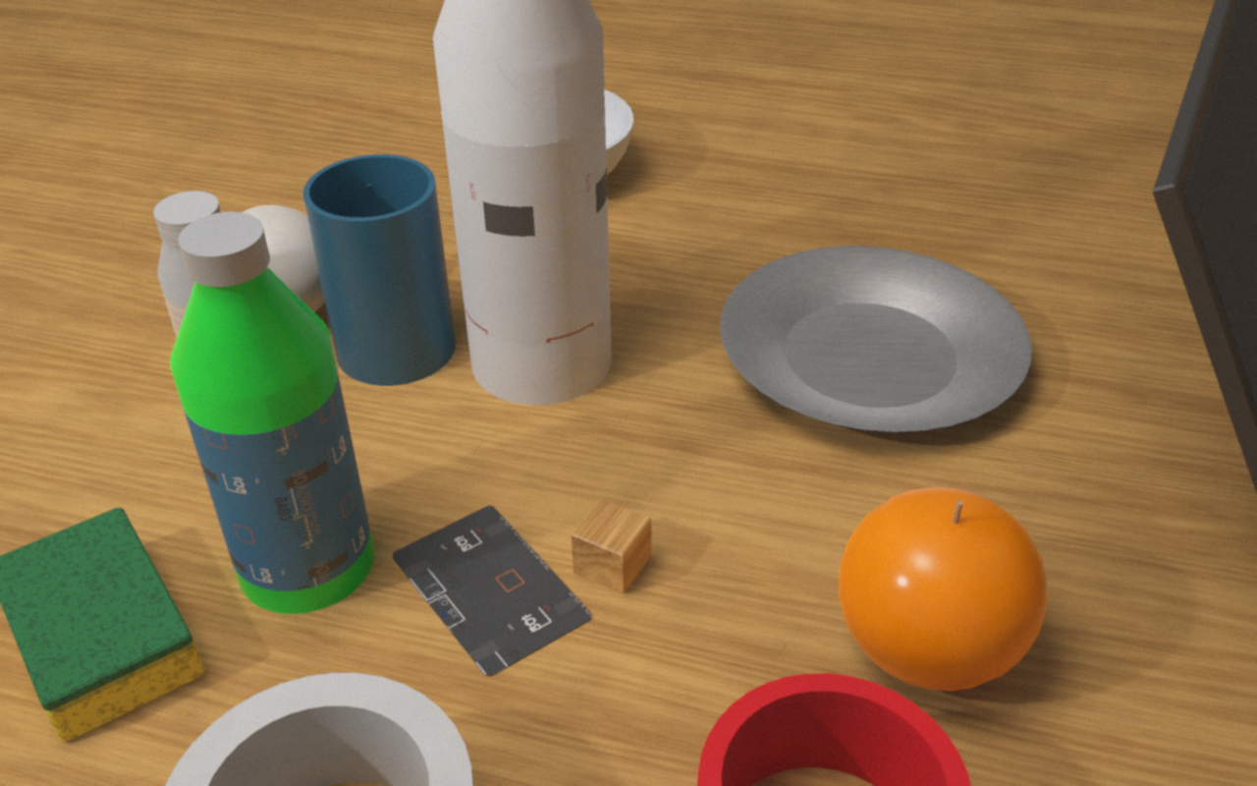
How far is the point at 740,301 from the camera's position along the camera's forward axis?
0.68 meters

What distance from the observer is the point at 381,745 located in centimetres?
45.3

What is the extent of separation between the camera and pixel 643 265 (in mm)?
741

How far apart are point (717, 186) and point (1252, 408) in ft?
1.31

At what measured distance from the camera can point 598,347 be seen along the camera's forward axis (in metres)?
0.64

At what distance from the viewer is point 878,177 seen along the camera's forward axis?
32.23 inches

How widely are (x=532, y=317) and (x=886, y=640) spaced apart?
0.24 meters

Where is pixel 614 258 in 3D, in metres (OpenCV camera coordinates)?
(-0.009, -0.081, 0.747)

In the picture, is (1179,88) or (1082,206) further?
(1179,88)

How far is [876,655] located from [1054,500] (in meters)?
0.16

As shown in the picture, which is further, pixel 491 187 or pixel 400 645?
pixel 491 187

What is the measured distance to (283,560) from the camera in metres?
0.52

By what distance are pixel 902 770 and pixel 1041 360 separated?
0.965 ft

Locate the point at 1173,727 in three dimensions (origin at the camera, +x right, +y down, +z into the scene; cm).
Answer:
(21.5, 13.2, 48.7)

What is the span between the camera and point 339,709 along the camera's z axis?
17.46 inches

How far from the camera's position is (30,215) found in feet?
2.60

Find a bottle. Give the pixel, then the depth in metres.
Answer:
(268, 423), 0.469 metres

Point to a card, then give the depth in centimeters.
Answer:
[491,589], 54.5 centimeters

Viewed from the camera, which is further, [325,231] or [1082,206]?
[1082,206]
